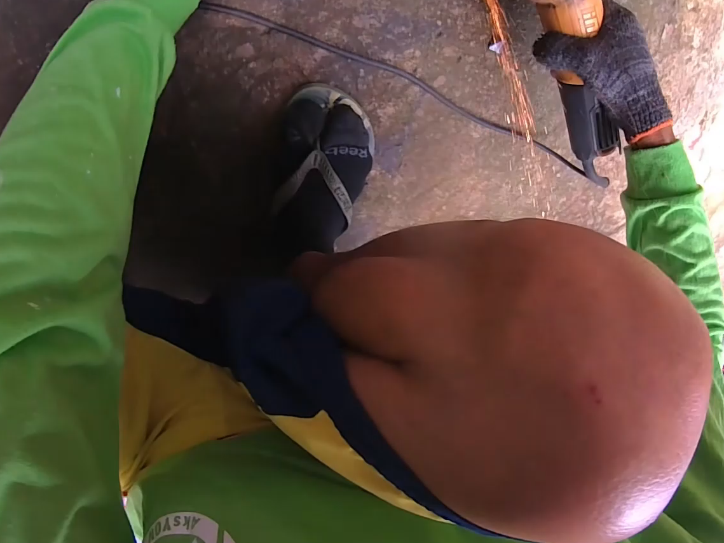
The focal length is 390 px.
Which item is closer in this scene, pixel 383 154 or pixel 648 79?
pixel 648 79

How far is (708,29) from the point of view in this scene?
1.090 ft

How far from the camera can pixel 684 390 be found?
8.0 centimetres

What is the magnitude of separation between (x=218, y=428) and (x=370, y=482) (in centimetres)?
17.9

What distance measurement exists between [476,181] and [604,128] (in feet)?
0.699

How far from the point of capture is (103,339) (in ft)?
0.574

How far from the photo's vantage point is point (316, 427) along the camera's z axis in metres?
0.158

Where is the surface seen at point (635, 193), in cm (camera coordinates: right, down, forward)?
(23.6, -6.7, 27.3)

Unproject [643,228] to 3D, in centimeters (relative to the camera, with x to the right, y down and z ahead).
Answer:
(25.0, -3.8, 28.1)

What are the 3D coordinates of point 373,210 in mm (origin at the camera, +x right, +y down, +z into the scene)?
(15, -78, 495)

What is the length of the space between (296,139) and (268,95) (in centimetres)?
5.5

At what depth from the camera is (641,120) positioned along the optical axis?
0.755 feet

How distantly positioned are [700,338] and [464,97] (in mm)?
377

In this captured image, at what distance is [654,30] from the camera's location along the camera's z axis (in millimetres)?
339

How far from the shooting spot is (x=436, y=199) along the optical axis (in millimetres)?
501

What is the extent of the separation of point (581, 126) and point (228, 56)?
0.336 meters

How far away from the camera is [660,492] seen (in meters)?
0.072

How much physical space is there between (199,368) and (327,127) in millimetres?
249

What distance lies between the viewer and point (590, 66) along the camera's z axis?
226 mm
